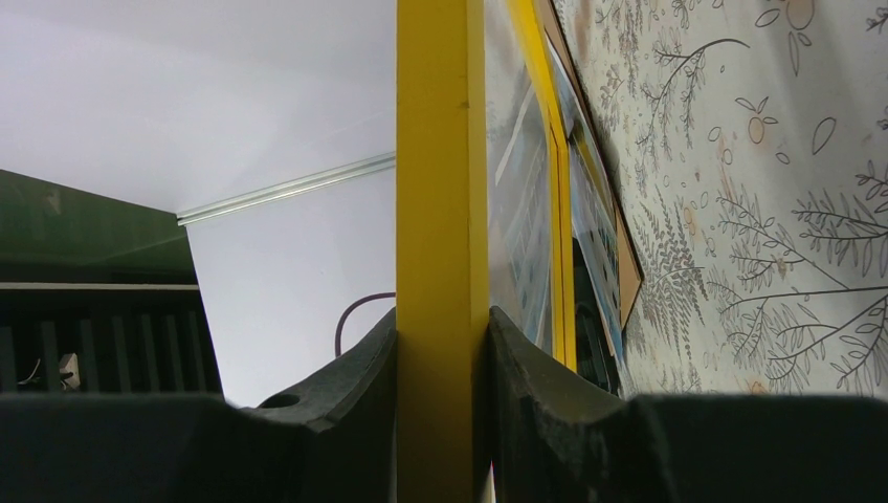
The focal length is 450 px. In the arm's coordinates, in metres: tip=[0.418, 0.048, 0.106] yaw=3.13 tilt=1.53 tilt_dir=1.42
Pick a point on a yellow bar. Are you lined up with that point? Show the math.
Yellow bar: at (442, 135)
Where the gripper would land if lowered straight down: (787, 245)
Offset right in the image ≈ -0.058 m
Offset up in the image ≈ -0.007 m (as if seen from straight overhead; perspective puts the point's pixel above the landing spot)
Image right, in the arm's axes = (cos(yaw), sin(yaw)) = (cos(3.13), sin(3.13)) = (-1.000, 0.012)
Image up, in the arm's axes = (-sin(yaw), cos(yaw)) = (-0.012, -1.000)
Move = offset right * image right + offset up * image up = -0.058 * (-1.000, 0.012) + (-0.007) * (-0.012, -1.000) = (0.058, 0.006) m
Target = tip + move = (0.418, 0.048) + (0.058, 0.006) = (0.476, 0.054) m
Distance to move = sqrt(0.058^2 + 0.006^2) = 0.058 m
Lined up (within 0.02 m)? 0.058 >= 0.02, so no
